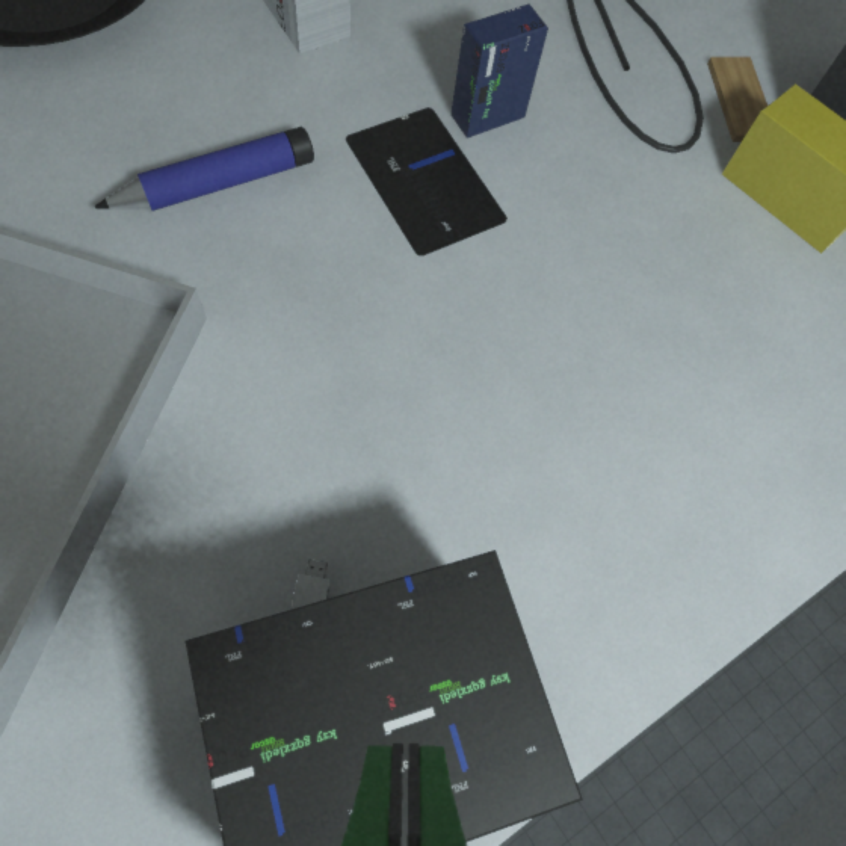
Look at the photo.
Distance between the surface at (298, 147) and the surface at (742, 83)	26.2 cm
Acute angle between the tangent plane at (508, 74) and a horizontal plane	90°
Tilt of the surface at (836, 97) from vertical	0°
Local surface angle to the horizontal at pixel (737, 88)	0°
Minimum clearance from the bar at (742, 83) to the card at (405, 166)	14.5 cm
